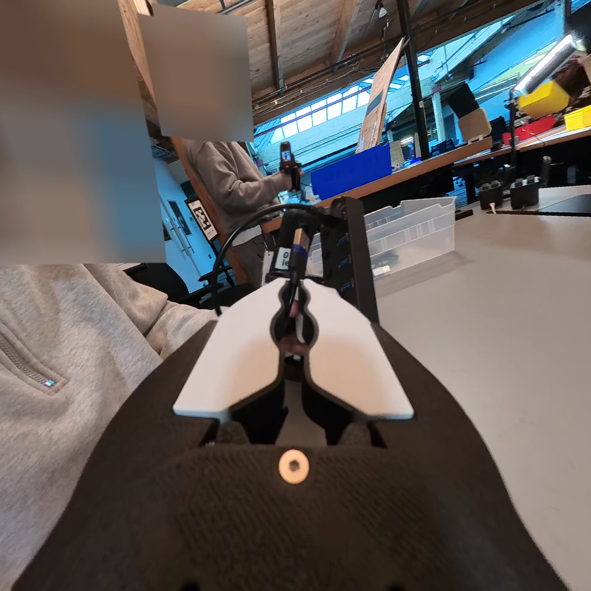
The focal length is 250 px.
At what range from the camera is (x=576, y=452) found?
150 mm

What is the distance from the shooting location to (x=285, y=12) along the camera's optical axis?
3.55m

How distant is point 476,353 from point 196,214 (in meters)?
1.77

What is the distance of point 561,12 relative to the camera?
489.7cm

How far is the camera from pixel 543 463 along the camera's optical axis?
0.495ft

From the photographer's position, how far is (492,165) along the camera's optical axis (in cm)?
220.0

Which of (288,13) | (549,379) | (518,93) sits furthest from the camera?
(288,13)

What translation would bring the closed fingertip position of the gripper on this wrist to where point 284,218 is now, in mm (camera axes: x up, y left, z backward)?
(90, 14, -164)

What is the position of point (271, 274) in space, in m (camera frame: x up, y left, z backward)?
(0.024, 0.028, -0.292)

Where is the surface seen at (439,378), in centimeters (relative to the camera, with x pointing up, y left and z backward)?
(-7.8, -13.5, -23.3)

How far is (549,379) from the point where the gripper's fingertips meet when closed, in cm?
21.9

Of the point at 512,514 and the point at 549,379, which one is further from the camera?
the point at 549,379

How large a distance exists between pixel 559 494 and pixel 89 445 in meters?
0.37

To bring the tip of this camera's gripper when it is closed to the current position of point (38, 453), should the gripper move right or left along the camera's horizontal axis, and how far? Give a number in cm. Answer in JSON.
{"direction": "left", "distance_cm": 21.1}

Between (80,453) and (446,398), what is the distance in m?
0.32

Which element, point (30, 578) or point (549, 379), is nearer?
point (30, 578)

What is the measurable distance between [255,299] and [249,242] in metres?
1.15

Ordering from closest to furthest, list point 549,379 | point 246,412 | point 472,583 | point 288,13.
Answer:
1. point 472,583
2. point 246,412
3. point 549,379
4. point 288,13

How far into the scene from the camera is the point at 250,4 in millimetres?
3222

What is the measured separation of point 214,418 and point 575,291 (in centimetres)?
39.2

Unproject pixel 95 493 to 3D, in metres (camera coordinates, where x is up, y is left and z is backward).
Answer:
(-0.039, 0.040, -0.049)

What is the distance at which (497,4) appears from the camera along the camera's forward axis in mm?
4820

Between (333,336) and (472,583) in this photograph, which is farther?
(333,336)

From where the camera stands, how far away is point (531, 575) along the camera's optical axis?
0.04m

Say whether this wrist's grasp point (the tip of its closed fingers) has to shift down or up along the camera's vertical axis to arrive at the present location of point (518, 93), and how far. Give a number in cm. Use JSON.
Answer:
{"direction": "up", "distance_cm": 133.1}

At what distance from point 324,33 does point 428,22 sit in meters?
2.32

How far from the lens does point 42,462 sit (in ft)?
0.67
